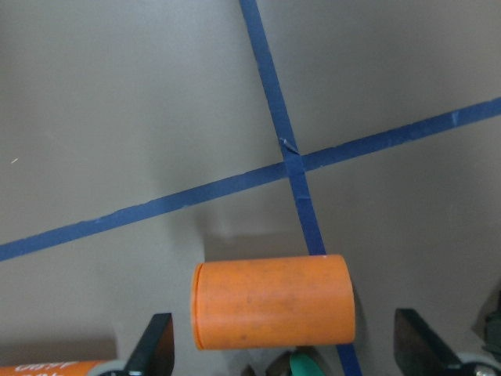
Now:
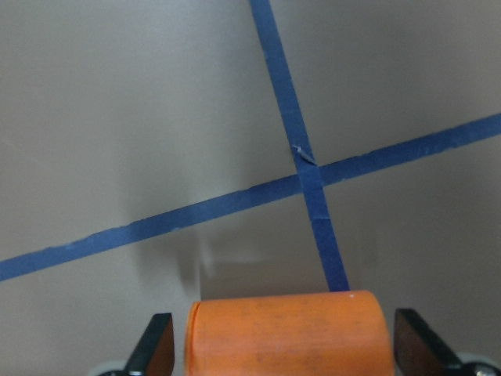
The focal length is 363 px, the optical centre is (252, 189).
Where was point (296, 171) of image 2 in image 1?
[283, 159]
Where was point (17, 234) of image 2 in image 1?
[56, 210]
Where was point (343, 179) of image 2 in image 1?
[321, 166]
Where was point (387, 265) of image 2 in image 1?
[358, 236]
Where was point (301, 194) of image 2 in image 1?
[287, 178]
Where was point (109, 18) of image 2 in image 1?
[133, 35]
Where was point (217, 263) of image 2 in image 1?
[218, 234]
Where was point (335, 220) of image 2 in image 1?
[315, 199]
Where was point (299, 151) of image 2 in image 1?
[285, 143]
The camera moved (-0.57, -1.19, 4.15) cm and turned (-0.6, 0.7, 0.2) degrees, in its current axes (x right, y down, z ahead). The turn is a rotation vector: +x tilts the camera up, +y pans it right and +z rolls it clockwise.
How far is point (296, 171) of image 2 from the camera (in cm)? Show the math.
In image 1: (283, 159)
Lens distortion: small
Without the rotation = (283, 159) rotated by (0.6, -0.7, -0.2) degrees = (278, 155)
Shift in x = 278 - 296 = -18 px
Pixels from centre = 278 - 252 = 26 px
Depth = (focal length × move right - pixels from centre × move ahead) / shift = (363 × (-0.57) - 26 × 4.15) / (-18) = (-206.91 - 107.9) / (-18) = -314.81 / (-18) = 17.5 cm
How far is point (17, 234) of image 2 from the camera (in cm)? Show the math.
In image 1: (56, 210)
Lens distortion: small
Without the rotation = (56, 210) rotated by (0.6, -0.7, -0.2) degrees = (50, 207)
Shift in x = 50 - 17 = 33 px
Pixels from centre = 50 - 252 = -202 px
Depth = (focal length × move right - pixels from centre × move ahead) / shift = (363 × (-0.57) - (-202) × 4.15) / 33 = (-206.91 - (-838.3)) / 33 = 631.39 / 33 = 19.1 cm
